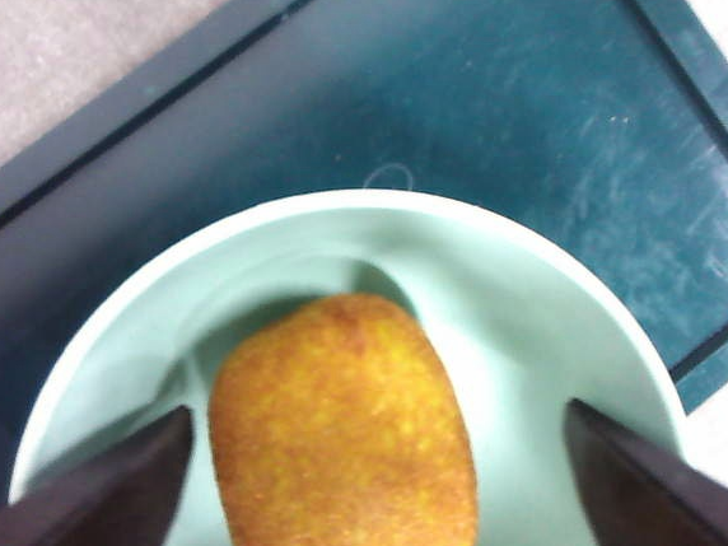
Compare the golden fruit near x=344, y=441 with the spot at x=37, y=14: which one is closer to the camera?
golden fruit near x=344, y=441
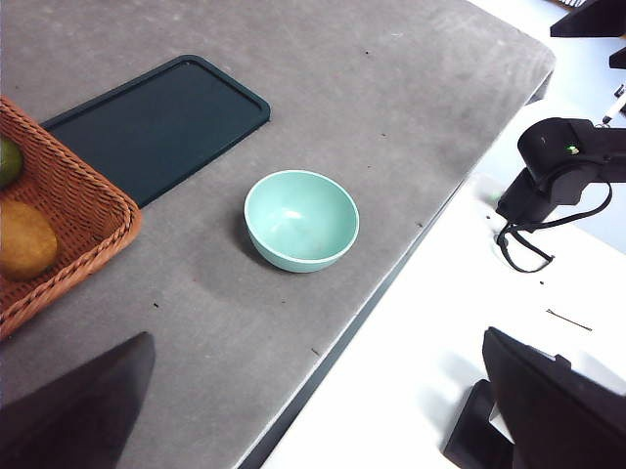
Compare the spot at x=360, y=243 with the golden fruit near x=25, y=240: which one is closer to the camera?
golden fruit near x=25, y=240
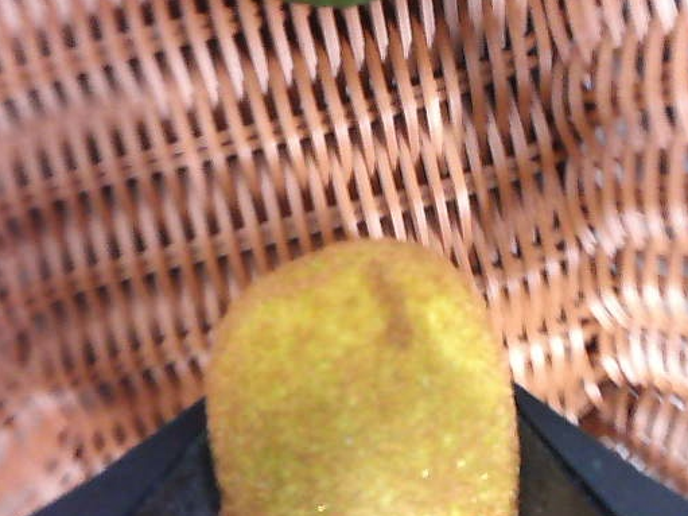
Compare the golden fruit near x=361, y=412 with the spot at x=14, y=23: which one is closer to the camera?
golden fruit near x=361, y=412
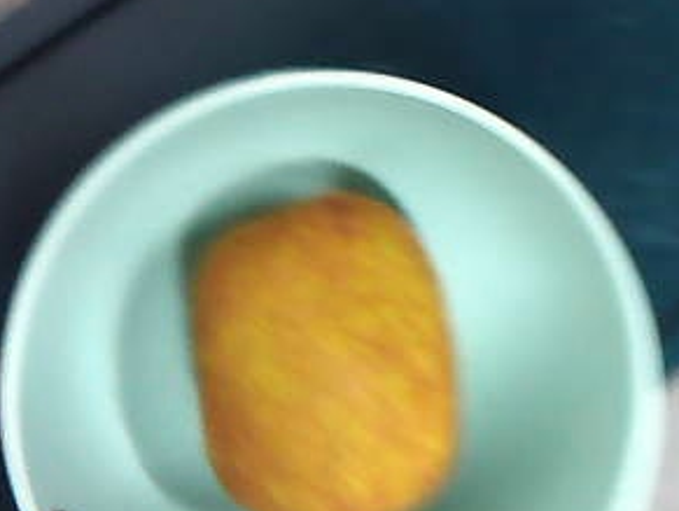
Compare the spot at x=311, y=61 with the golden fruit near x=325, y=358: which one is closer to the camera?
golden fruit near x=325, y=358
